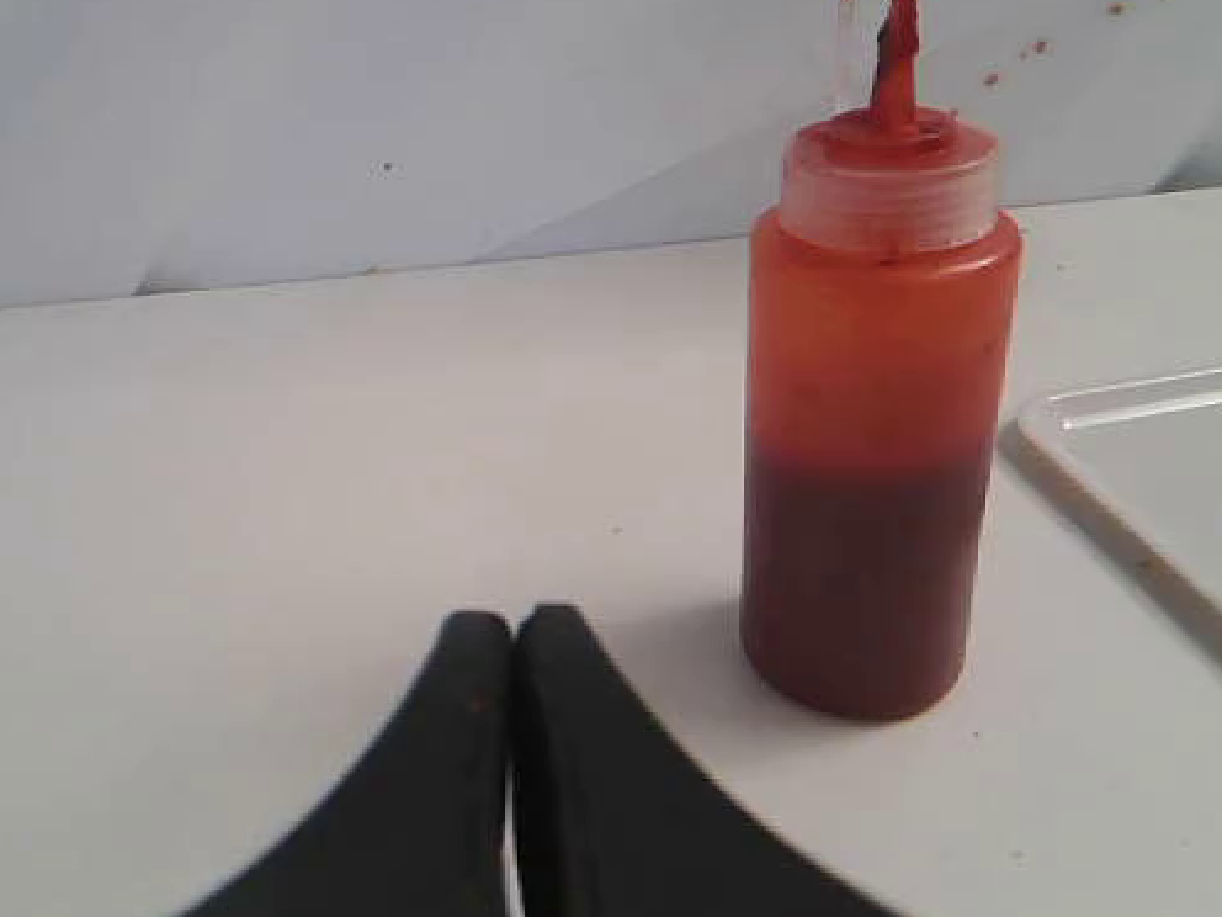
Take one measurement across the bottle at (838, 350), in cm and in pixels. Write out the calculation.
Real size: about 6.7 cm
Opposite edges: (746, 339), (1005, 372)
Size in pixels = sqrt((1005 - 746)^2 + (372 - 339)^2) = 261 px
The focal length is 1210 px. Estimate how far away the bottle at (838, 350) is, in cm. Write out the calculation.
Distance = focal length * real size / size in pixels = 1210 * 6.7 / 261 = 31.1 cm
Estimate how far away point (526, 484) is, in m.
0.495
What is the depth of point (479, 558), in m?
0.452
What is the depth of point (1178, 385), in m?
0.518
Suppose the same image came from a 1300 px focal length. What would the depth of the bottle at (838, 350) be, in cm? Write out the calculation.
Distance = focal length * real size / size in pixels = 1300 * 6.7 / 261 = 33.4 cm
